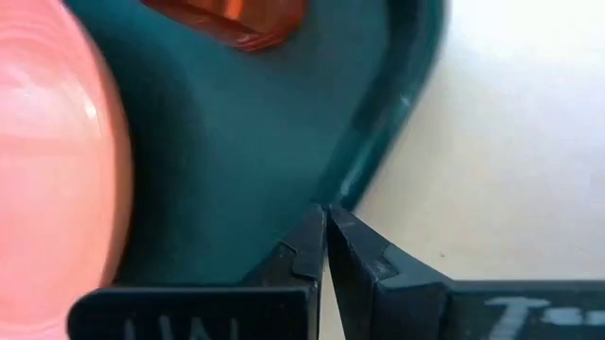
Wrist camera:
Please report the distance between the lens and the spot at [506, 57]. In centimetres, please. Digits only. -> 13.5
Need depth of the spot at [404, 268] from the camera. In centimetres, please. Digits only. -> 6.2
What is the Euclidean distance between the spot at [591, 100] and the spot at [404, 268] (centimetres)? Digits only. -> 13.0
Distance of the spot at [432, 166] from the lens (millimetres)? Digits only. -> 146
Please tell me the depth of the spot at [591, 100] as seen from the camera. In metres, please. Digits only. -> 0.127
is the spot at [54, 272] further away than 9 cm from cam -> yep
